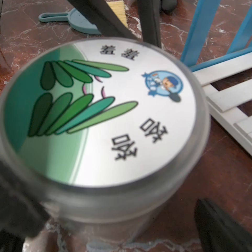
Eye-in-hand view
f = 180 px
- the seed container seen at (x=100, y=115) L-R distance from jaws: Left 5 mm.
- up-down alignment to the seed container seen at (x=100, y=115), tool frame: Up 56 mm.
